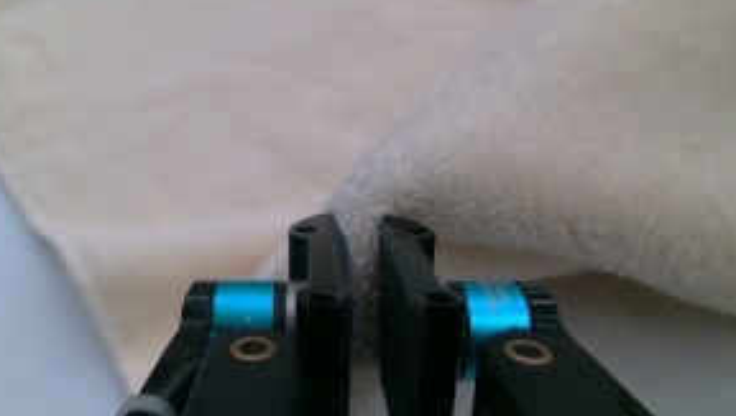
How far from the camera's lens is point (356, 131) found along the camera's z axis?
247 mm

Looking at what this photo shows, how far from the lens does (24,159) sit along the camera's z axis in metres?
0.227

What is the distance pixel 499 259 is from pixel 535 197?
0.029 meters

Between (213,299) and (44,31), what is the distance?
0.882 ft

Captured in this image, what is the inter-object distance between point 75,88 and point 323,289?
229mm

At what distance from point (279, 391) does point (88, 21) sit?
0.293 m

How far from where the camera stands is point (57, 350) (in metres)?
0.177

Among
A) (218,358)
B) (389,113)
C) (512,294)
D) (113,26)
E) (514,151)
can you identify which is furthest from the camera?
(113,26)

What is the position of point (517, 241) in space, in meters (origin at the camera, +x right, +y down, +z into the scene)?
(0.040, 0.009, 0.156)

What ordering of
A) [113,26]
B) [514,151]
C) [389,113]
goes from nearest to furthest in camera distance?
1. [514,151]
2. [389,113]
3. [113,26]

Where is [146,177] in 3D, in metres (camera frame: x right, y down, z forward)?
(-0.093, -0.013, 0.224)

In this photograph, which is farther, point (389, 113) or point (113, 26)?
point (113, 26)

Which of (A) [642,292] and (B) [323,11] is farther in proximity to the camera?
(B) [323,11]

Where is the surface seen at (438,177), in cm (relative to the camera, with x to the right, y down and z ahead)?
(1.7, -0.7, 14.0)

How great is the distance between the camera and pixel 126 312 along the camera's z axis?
0.187 metres

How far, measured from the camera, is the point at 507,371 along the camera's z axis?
70 millimetres

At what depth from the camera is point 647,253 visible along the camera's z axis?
162 mm

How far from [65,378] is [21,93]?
0.505ft

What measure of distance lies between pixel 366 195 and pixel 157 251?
0.346 ft

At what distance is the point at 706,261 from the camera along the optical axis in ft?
0.550

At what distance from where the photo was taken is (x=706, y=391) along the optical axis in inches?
7.29

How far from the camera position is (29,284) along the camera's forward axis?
0.191 m
